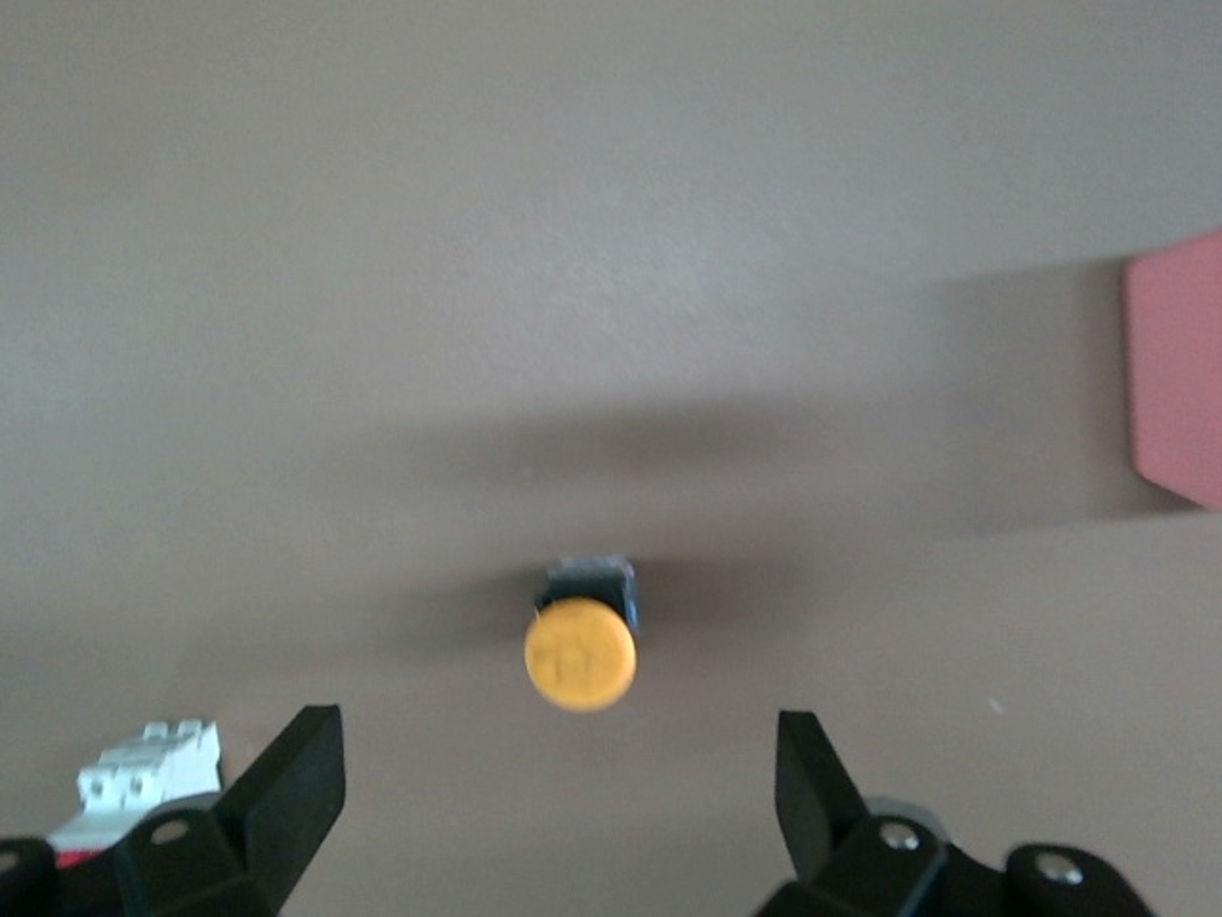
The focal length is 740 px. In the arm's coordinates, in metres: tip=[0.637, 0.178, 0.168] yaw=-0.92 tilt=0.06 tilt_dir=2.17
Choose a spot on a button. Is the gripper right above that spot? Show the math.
Button: pixel (579, 654)
Where the gripper would land: (611, 550)
Error right in the image ≈ -0.007 m
Error up in the image ≈ -0.020 m
Image right, in the arm's axes = (cos(yaw), sin(yaw)) = (cos(-0.92), sin(-0.92)) = (0.606, -0.796)
Image up, in the arm's axes = (-sin(yaw), cos(yaw)) = (0.796, 0.606)
Move = error right × image right + error up × image up = -0.007 × (0.606, -0.796) + (-0.020) × (0.796, 0.606) = (-0.020, -0.007) m
Goal = tip + move = (0.637, 0.178) + (-0.020, -0.007) = (0.617, 0.171) m
Length of the move = √((-0.020)² + (-0.007)²) = 0.021 m
Lined up (within 0.02 m)? 0.021 ≥ 0.02, so no
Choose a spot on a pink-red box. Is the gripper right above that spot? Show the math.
Pink-red box: pixel (1175, 373)
Where the gripper would land: (611, 550)
Error right in the image ≈ 0.222 m
Error up in the image ≈ 0.076 m
Image right, in the arm's axes = (cos(yaw), sin(yaw)) = (cos(-0.92), sin(-0.92)) = (0.606, -0.796)
Image up, in the arm's axes = (-sin(yaw), cos(yaw)) = (0.796, 0.606)
Move = error right × image right + error up × image up = 0.222 × (0.606, -0.796) + 0.076 × (0.796, 0.606) = (0.195, -0.131) m
Goal = tip + move = (0.637, 0.178) + (0.195, -0.131) = (0.832, 0.047) m
Length of the move = √(0.195² + (-0.131)²) = 0.235 m
Lined up (within 0.02 m)? 0.235 ≥ 0.02, so no
